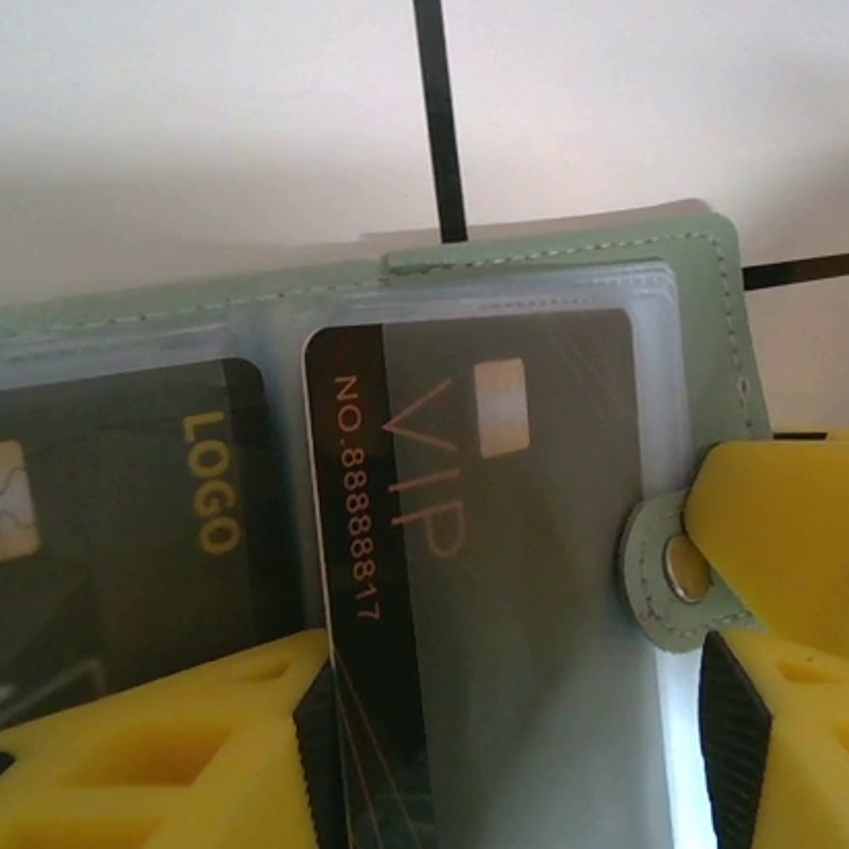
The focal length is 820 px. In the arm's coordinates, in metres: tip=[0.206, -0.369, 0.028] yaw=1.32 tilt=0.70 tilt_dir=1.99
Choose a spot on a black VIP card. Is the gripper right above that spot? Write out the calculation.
Black VIP card: pixel (489, 530)
Going straight down, the gripper lands at: (483, 634)
Offset right in the image ≈ 0.001 m
Offset up in the image ≈ 0.013 m
Image right, in the arm's axes = (cos(yaw), sin(yaw)) = (cos(1.32), sin(1.32)) = (0.248, 0.969)
Image up, in the arm's axes = (-sin(yaw), cos(yaw)) = (-0.969, 0.248)
Move = offset right * image right + offset up * image up = 0.001 * (0.248, 0.969) + 0.013 * (-0.969, 0.248) = (-0.012, 0.004) m
New position = tip + move = (0.206, -0.369) + (-0.012, 0.004) = (0.194, -0.365) m
Distance to move = sqrt((-0.012)^2 + 0.004^2) = 0.013 m
Lined up (within 0.02 m)? 0.013 < 0.02, so yes
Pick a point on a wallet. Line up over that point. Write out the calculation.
Wallet: pixel (549, 260)
Going straight down, the gripper lands at: (483, 634)
Offset right in the image ≈ 0.015 m
Offset up in the image ≈ 0.048 m
Image right, in the arm's axes = (cos(yaw), sin(yaw)) = (cos(1.32), sin(1.32)) = (0.248, 0.969)
Image up, in the arm's axes = (-sin(yaw), cos(yaw)) = (-0.969, 0.248)
Move = offset right * image right + offset up * image up = 0.015 * (0.248, 0.969) + 0.048 * (-0.969, 0.248) = (-0.043, 0.026) m
New position = tip + move = (0.206, -0.369) + (-0.043, 0.026) = (0.163, -0.343) m
Distance to move = sqrt((-0.043)^2 + 0.026^2) = 0.050 m
Lined up before moving (within 0.02 m)? 0.050 >= 0.02, so no
